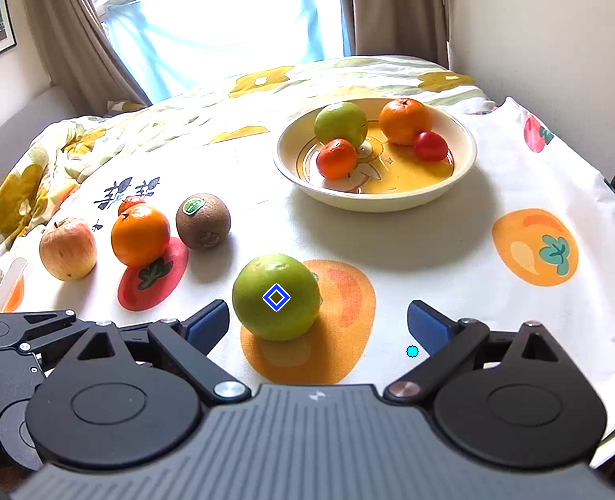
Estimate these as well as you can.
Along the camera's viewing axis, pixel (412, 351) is 167 mm out.
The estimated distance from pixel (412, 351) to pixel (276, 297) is 89 mm.
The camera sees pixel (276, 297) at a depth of 160 mm.
